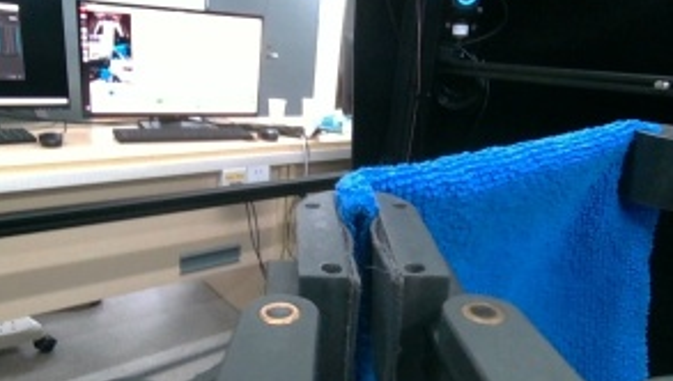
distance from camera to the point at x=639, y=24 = 1.12 m
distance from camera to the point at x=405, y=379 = 0.08 m
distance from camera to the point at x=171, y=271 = 1.45 m
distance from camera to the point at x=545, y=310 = 0.18 m
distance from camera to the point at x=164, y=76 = 1.59 m
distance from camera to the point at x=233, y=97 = 1.75 m
